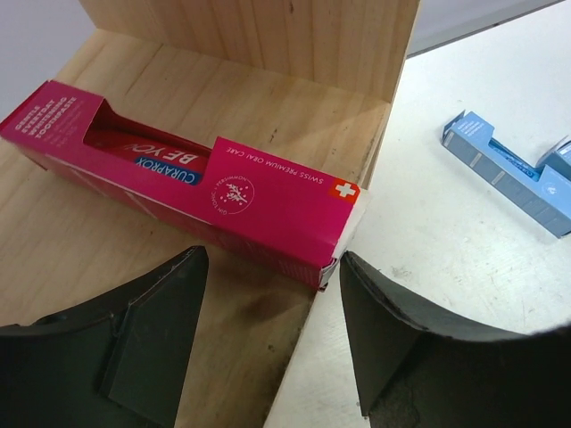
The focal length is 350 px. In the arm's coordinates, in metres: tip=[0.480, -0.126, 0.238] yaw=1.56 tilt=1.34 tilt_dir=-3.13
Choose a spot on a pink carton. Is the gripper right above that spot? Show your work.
Pink carton: pixel (280, 213)
Spot straight below the gripper: (271, 258)
Gap right in the picture ≈ 0.007 m
Gap up in the picture ≈ 0.005 m
Picture right, in the arm's axes = (cos(yaw), sin(yaw)) = (cos(1.56), sin(1.56)) = (0.011, 1.000)
Picture up, in the arm's axes = (-sin(yaw), cos(yaw)) = (-1.000, 0.011)
Move = gap right * picture right + gap up * picture up = 0.007 * (0.011, 1.000) + 0.005 * (-1.000, 0.011) = (-0.005, 0.007) m
Target = tip + move = (0.480, -0.126) + (-0.005, 0.007) = (0.475, -0.119) m
Length of the move = sqrt((-0.005)^2 + 0.007^2) = 0.009 m
Lined up (within 0.02 m)? 0.009 < 0.02, so yes
